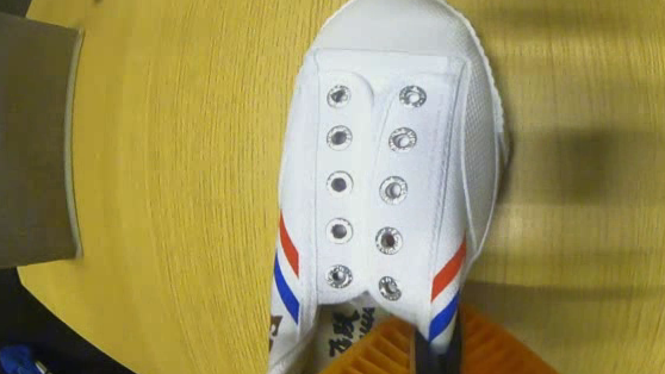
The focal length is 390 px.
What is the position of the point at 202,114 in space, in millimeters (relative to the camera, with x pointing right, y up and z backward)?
(-92, 53, -255)

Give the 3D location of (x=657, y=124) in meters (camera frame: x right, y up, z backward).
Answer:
(0.143, 0.031, -0.129)

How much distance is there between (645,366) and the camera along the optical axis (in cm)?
13.9

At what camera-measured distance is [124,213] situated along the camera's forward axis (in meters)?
0.315

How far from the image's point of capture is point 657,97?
12.7cm

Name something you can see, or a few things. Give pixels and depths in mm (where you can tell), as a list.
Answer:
- grey board [8,139]
- white shoe [386,178]: 125 mm

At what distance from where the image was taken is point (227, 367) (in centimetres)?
28.0

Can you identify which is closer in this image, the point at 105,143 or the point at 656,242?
the point at 656,242

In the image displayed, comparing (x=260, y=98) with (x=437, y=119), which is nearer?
(x=437, y=119)

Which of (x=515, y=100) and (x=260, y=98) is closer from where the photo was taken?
(x=515, y=100)

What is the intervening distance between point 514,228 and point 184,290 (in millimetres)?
247

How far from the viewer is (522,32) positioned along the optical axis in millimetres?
155

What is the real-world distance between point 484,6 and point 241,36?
0.506ft

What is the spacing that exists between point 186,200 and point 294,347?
6.77 inches

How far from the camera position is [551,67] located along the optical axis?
151 millimetres

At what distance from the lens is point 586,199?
0.491 feet

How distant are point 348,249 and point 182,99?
0.200m

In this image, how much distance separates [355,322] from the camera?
0.139 m
